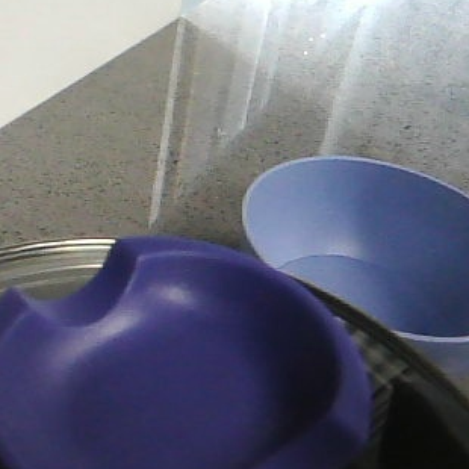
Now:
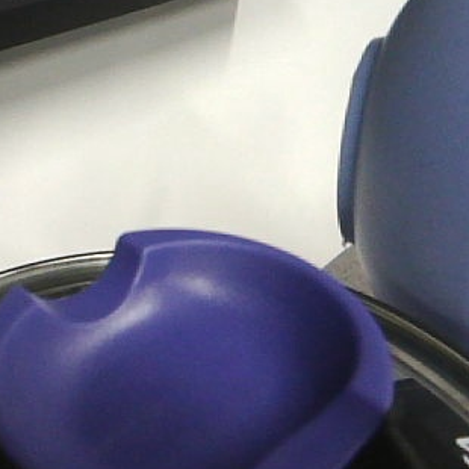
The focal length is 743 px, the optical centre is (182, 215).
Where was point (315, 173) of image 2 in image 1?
out of view
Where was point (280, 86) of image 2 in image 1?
out of view
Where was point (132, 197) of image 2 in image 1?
out of view
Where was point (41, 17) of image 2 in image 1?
out of view
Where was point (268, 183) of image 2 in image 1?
out of view
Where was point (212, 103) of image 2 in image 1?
out of view
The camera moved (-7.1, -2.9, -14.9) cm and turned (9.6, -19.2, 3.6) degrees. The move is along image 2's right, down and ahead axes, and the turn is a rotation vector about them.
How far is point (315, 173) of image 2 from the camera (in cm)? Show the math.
In image 1: out of view, so can't triangulate
Estimated depth ~ 64.8 cm
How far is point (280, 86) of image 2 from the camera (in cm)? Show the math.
In image 1: out of view, so can't triangulate
Estimated depth ~ 56.8 cm
